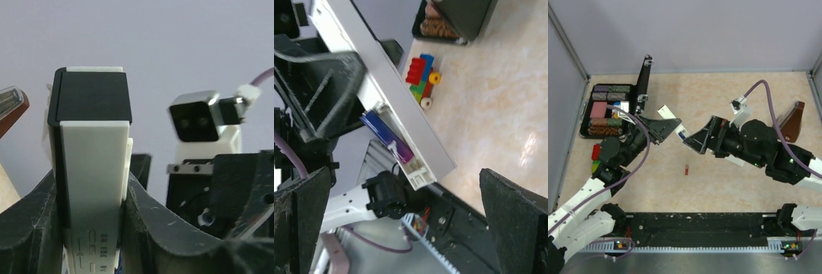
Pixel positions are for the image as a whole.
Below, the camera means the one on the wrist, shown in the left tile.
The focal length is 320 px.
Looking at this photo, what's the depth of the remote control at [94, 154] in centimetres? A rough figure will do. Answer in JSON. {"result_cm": 9}
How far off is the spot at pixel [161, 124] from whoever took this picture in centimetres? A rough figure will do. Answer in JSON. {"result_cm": 82}
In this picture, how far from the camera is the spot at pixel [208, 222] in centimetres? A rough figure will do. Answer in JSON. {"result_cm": 27}
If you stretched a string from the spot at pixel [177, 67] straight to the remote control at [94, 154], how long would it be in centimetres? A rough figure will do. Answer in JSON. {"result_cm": 75}
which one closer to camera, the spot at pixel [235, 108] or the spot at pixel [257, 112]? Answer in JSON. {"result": "spot at pixel [235, 108]"}
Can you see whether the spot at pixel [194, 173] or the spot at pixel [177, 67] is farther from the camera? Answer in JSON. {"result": "spot at pixel [177, 67]"}
